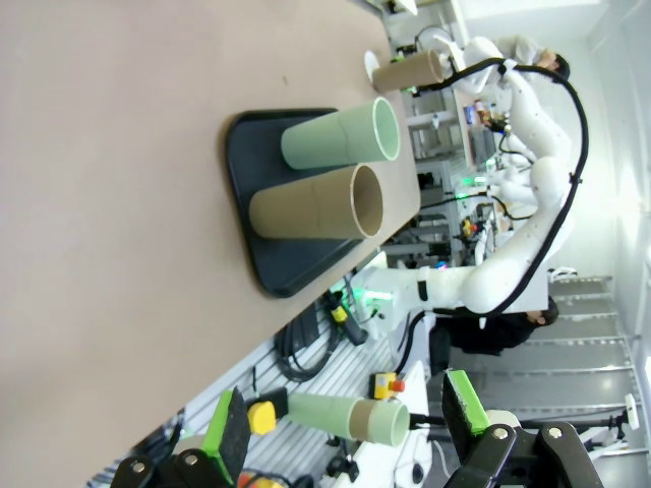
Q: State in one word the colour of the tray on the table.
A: Black
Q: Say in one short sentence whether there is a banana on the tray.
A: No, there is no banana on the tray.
Q: How much distance separates the camera from the red stop button located at <385, 384>?
A: Close to 105.1 cm.
Q: Under 200 cm from the camera, the surface at <586, 392>?
A: Nope
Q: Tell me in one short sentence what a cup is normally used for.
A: A cup is normally used for holding drinks.
Q: depth of the surface at <149, 116>
A: 34.9 cm or so.
Q: how much further is the surface at <342, 179> than the surface at <100, 246> from the cam
A: The surface at <342, 179> sits 9.0 cm further back.
